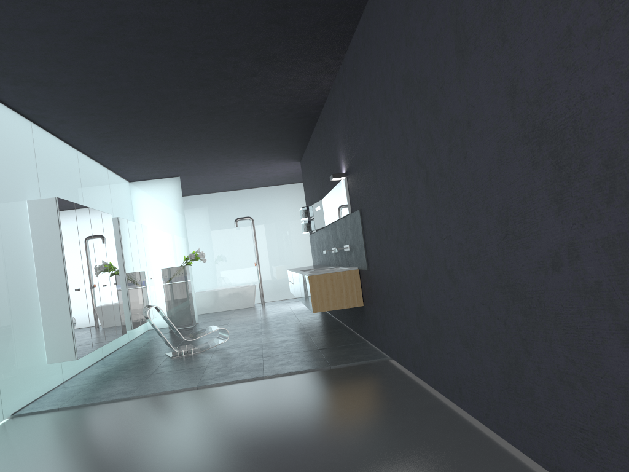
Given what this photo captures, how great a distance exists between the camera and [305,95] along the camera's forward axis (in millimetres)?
8366

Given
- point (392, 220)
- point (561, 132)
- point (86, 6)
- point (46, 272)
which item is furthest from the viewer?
point (46, 272)

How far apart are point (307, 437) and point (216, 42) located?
13.9ft

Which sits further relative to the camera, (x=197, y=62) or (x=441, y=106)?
(x=197, y=62)

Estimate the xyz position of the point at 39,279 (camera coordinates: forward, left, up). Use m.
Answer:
(7.31, 3.70, -0.43)

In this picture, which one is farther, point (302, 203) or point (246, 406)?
point (302, 203)

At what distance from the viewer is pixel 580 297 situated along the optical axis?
96.9 inches

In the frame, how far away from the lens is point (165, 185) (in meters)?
13.9

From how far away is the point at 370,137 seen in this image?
240 inches

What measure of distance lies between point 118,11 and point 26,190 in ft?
11.3

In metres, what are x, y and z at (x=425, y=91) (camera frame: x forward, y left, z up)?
(4.13, -0.84, 1.18)

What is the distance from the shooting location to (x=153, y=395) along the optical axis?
6274mm

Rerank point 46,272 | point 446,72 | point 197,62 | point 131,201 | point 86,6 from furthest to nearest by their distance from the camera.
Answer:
point 131,201, point 46,272, point 197,62, point 86,6, point 446,72

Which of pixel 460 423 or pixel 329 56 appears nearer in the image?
pixel 460 423

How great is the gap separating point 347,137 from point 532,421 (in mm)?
5072

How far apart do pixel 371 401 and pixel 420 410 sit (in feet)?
1.88

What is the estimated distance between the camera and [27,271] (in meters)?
7.07

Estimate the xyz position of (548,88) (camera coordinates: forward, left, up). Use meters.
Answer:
(2.49, -1.07, 0.73)

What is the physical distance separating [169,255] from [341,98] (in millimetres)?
7880

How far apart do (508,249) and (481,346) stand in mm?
870

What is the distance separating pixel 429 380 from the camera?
5009 millimetres

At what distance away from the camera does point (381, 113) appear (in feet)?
18.0

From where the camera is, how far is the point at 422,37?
13.3ft
